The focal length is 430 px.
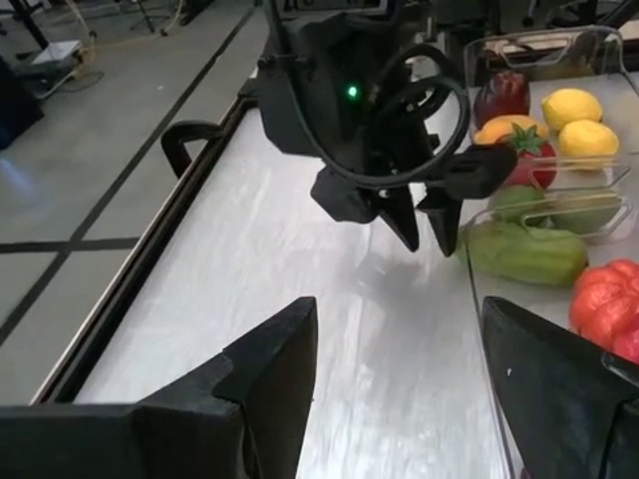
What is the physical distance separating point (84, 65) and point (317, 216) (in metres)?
3.967

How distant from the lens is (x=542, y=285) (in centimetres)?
36.0

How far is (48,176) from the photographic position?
98.52 inches

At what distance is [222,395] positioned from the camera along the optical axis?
6.1 centimetres

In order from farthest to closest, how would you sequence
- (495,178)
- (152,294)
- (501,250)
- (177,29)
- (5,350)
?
1. (177,29)
2. (5,350)
3. (152,294)
4. (501,250)
5. (495,178)

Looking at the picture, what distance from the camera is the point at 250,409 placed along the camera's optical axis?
61mm

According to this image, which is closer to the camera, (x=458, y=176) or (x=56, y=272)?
(x=458, y=176)

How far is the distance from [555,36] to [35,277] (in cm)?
204.2

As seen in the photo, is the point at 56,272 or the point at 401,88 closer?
the point at 401,88

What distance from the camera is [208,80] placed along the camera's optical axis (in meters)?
2.984

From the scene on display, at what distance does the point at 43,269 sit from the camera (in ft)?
6.266

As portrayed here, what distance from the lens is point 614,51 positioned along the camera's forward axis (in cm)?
55.1

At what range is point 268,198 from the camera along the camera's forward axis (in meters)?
0.543

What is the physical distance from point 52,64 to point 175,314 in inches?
149.35

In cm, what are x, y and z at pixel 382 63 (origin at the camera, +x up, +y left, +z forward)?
(10.5, -3.8, 25.5)

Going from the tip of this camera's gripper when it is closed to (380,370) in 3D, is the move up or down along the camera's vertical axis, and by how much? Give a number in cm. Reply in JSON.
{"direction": "down", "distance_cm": 8.6}

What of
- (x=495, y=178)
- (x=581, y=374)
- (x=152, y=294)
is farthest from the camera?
(x=152, y=294)

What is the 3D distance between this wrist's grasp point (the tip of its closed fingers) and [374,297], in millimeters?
293

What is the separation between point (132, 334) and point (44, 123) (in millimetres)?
3208

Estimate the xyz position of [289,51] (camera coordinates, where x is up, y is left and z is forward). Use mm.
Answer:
(107, 16, 249)

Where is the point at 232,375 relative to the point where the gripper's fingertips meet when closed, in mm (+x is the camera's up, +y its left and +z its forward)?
(-1, 34, -41)

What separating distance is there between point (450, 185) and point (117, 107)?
3.168 meters

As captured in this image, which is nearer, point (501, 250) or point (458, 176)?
point (458, 176)

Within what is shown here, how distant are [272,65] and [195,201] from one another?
1.139ft

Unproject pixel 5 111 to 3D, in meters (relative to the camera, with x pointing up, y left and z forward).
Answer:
(0.802, 1.946, 2.870)

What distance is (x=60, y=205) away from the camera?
224.3cm

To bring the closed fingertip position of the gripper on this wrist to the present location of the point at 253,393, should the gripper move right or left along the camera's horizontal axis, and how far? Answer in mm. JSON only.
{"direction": "left", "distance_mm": 30}
